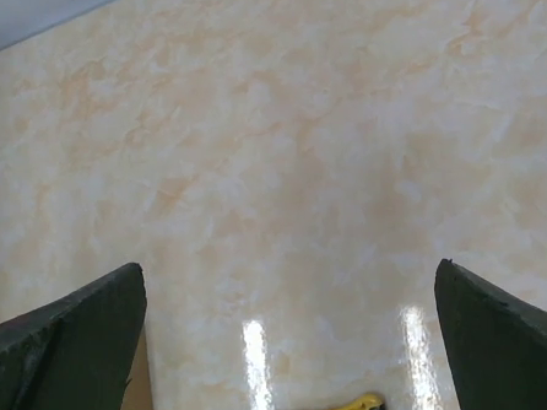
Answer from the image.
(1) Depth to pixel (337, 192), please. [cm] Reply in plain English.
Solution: That's 42.4 cm.
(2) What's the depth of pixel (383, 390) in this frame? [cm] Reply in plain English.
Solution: 38.4 cm or so.
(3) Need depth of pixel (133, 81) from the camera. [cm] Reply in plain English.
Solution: Approximately 55.5 cm.
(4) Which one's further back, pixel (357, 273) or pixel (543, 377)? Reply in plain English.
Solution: Pixel (357, 273) is further.
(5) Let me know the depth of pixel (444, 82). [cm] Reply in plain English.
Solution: Depth: 39.2 cm.
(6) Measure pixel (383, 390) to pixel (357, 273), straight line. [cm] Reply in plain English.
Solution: Around 9.7 cm, point to point.
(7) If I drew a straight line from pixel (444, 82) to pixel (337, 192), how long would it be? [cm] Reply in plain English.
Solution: ~12.8 cm
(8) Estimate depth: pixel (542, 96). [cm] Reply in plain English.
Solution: 35.6 cm.
